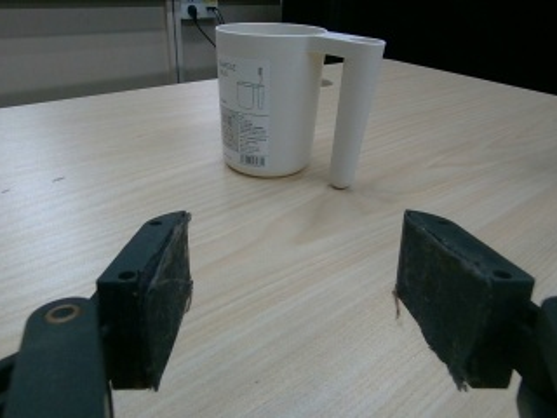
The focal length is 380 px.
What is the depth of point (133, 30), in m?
1.449
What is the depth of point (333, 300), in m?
0.178
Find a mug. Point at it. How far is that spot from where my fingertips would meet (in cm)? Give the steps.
Where the fingertips would meet: pixel (296, 234), depth ≈ 11.4 cm
Mug: pixel (279, 96), depth ≈ 24.1 cm
Forward = object depth - fingertip depth = 24.1 - 11.4 = 12.7 cm
Right of the fingertips ≈ 0.0 cm
Down from the fingertips ≈ -7.9 cm
Straight-line distance = sqrt(forward^2 + right^2 + down^2) = sqrt(12.7^2 + 0.0^2 + (-7.9)^2) = 15.0 cm
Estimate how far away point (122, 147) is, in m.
0.317
